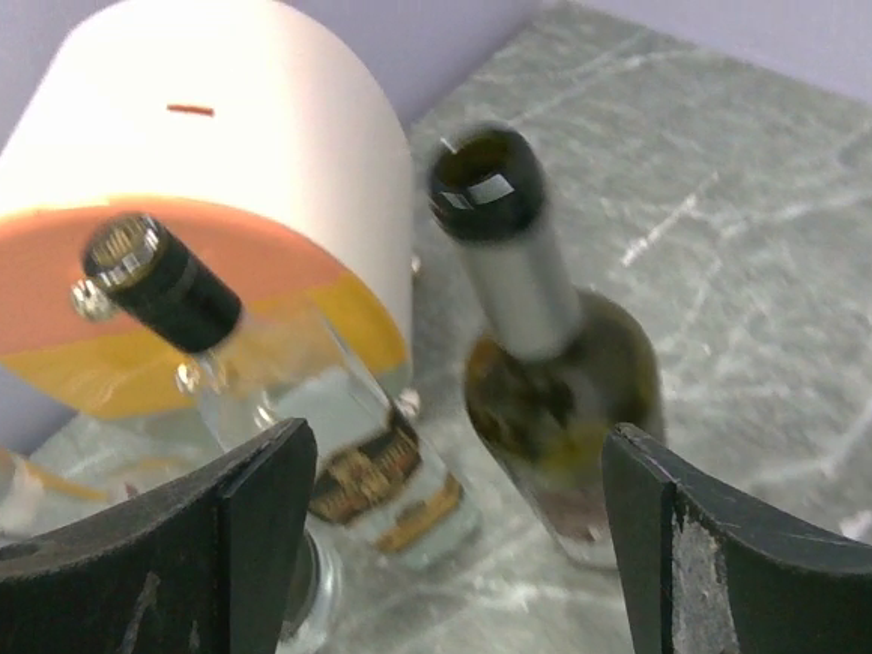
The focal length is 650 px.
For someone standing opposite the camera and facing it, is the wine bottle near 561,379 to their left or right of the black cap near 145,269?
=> left
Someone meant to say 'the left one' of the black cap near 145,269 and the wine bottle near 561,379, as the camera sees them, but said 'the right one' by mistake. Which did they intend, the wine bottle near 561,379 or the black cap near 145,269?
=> the black cap
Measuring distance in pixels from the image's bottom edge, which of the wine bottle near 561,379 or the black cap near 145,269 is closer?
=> the wine bottle
